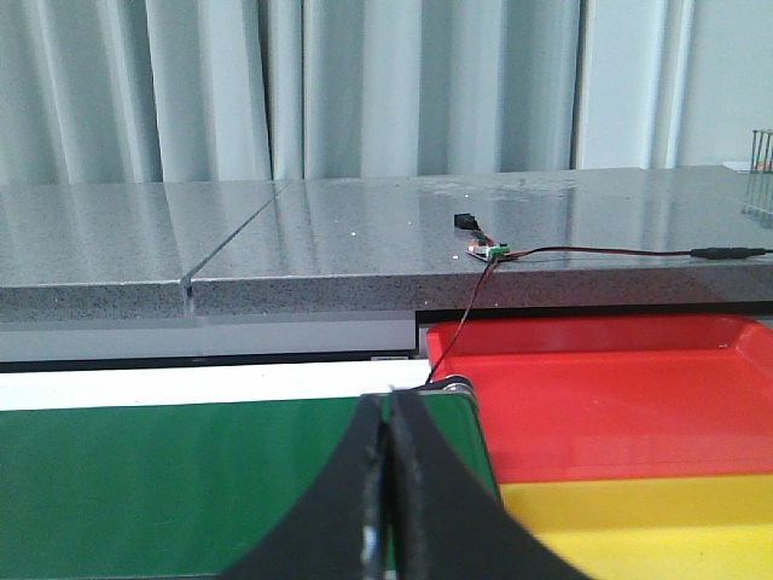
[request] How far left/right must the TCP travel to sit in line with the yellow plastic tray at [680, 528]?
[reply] Right: 17.9 cm.
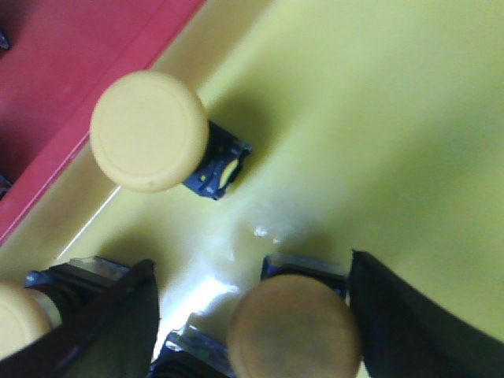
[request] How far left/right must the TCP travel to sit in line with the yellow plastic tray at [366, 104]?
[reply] Right: 5.2 cm.
